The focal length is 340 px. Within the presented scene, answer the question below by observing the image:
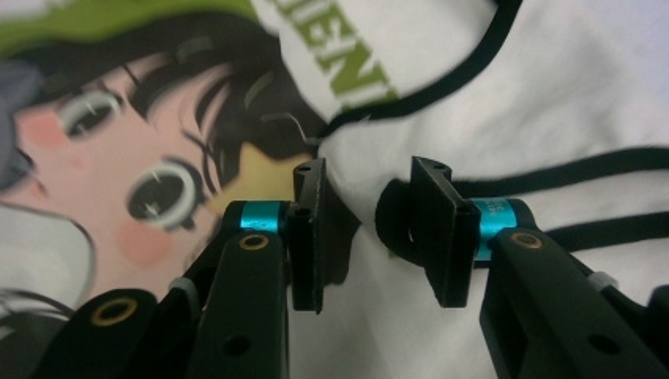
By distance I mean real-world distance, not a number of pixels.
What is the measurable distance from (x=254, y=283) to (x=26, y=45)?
6.14 inches

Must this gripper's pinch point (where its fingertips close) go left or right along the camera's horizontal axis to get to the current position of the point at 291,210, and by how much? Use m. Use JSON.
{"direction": "left", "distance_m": 0.018}

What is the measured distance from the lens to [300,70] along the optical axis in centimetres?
14.1

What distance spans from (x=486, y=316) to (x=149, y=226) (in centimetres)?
10.4

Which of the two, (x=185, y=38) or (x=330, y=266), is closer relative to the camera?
(x=330, y=266)

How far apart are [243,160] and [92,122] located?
0.060 m

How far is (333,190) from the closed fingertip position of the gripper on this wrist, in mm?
15

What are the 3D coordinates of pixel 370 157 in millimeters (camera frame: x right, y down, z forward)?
(13, -12, 128)

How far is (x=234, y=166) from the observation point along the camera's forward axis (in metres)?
0.123

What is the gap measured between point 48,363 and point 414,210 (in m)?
0.084

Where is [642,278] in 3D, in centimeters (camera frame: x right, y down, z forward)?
(10.4, 3.0, 11.5)

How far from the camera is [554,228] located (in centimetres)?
12.0

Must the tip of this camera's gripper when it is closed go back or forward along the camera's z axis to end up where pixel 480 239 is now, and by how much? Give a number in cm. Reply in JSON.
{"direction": "back", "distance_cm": 3.6}

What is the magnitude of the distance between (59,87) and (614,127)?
0.732 feet

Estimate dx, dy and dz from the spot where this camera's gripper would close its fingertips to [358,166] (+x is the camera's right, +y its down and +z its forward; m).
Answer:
(0.000, -0.015, 0.014)

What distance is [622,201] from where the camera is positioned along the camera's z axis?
0.412ft

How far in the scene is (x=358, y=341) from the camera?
0.104 meters

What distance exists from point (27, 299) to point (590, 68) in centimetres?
23.1

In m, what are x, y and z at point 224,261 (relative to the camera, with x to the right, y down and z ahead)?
(-0.021, 0.014, 0.066)

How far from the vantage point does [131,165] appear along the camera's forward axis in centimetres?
12.2

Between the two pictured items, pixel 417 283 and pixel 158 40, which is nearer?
pixel 417 283

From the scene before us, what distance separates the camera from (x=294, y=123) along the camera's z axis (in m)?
0.131

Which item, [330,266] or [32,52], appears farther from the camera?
[32,52]

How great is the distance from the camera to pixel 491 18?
0.161 meters

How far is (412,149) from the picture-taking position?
0.427 feet
